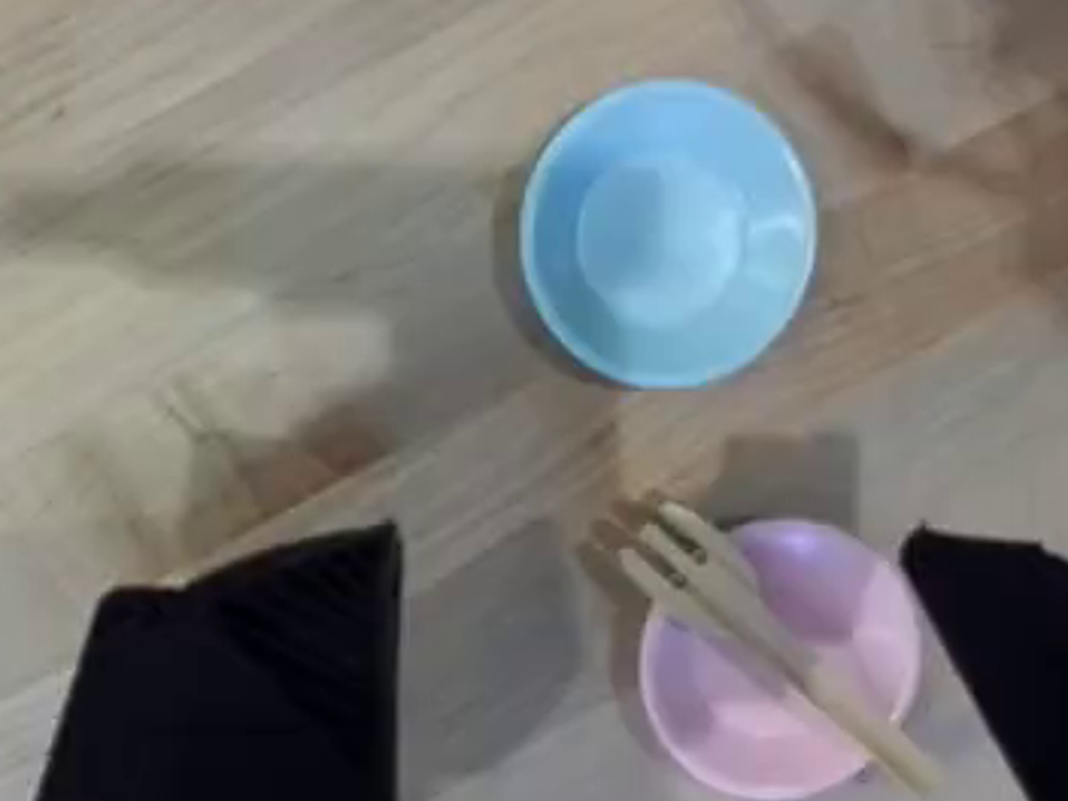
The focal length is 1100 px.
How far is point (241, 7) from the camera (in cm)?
28.5
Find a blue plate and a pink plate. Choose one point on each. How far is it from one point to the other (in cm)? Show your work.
Blue plate: at (665, 232), depth ≈ 29.7 cm
Pink plate: at (757, 732), depth ≈ 31.4 cm
Gap in the image plane ≈ 14.2 cm
Depth gap = 31.4 − 29.7 = 1.7 cm
Straight-line distance = √(gap in the image plane² + depth gap²) = √(14.2² + 1.7²) = 14.3 cm
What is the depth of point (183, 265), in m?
0.291
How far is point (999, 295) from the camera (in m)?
0.312
